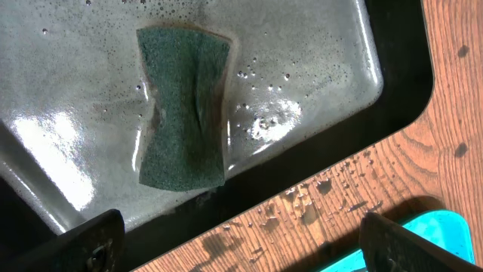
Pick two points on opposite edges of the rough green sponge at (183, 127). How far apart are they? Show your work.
Physical size: about 9.1 cm
Edge pixels: (183, 26), (183, 191)
Size in the image = 191 - 26 = 165 px
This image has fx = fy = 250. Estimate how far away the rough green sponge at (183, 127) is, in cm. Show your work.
Distance = focal length * physical size / size in the image = 250 * 9.1 / 165 = 13.8 cm
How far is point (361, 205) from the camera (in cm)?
22.0
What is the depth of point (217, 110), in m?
0.16
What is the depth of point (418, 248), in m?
0.07
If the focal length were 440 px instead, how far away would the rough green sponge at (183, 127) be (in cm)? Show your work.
Distance = focal length * physical size / size in the image = 440 * 9.1 / 165 = 24.3 cm
